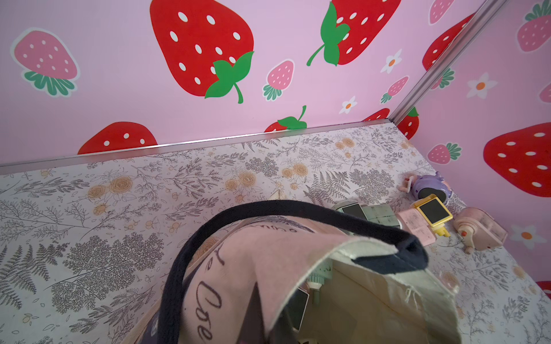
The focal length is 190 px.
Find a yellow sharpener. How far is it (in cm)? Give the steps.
Pixel: (429, 205)
Edge pixels: (428, 222), (445, 207)
Span in pixels = sqrt((445 - 428)^2 + (222 - 207)^2) = 23 px
Real span ≈ 5.0 cm
Depth = focal length * real span / span in pixels = 190 * 5.0 / 23 = 41.3 cm
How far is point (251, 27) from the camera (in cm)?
33.7
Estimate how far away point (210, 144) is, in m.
0.486
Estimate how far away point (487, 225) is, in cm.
45.9
